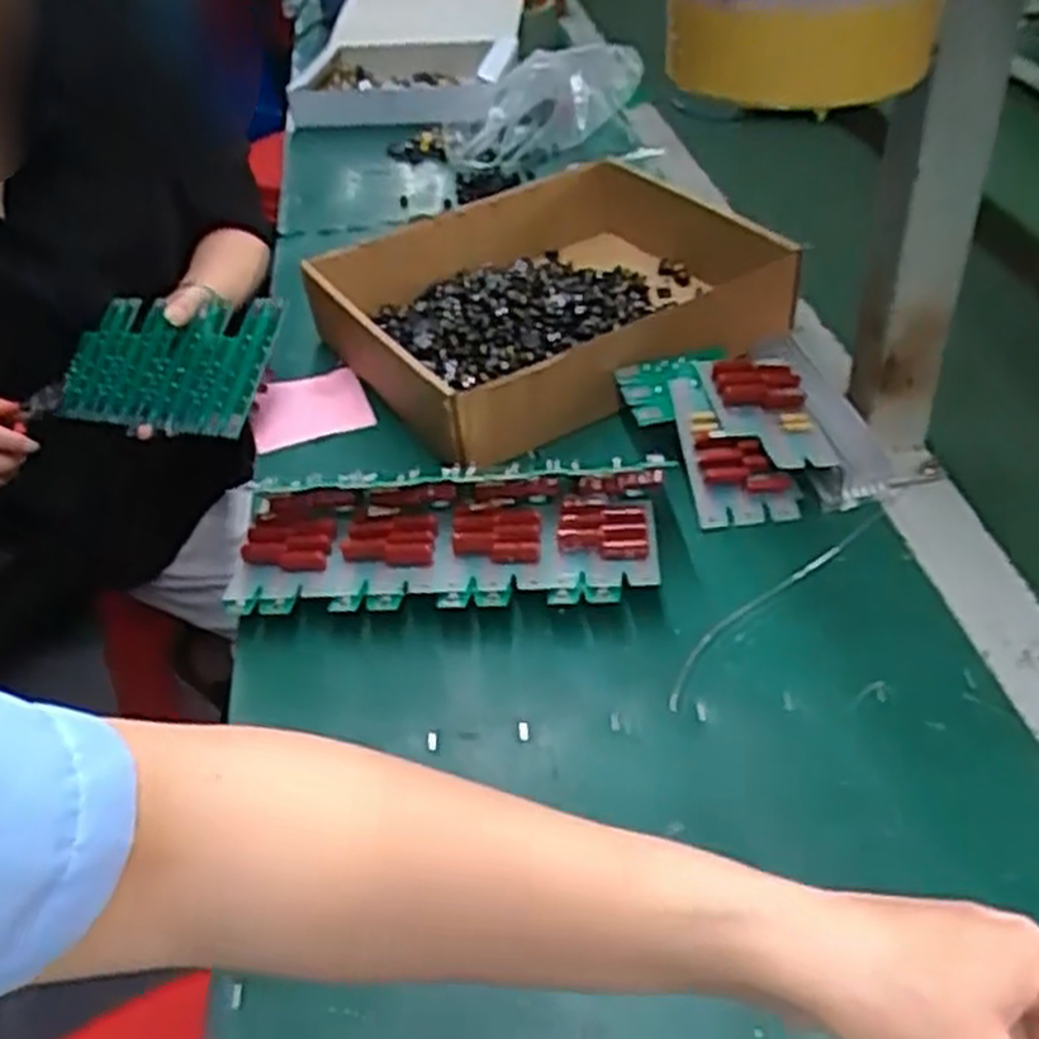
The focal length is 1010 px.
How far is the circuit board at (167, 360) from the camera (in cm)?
76.0
